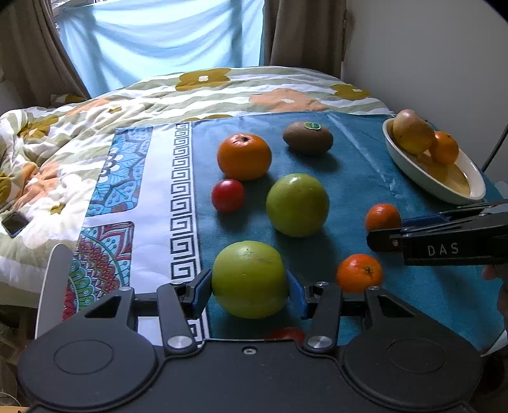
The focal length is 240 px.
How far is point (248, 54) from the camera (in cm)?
132.0
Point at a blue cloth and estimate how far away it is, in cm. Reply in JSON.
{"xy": [349, 178], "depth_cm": 26.7}
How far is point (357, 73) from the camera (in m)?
1.148
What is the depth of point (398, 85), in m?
0.884
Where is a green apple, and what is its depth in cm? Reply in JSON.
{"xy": [249, 280], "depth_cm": 12.9}
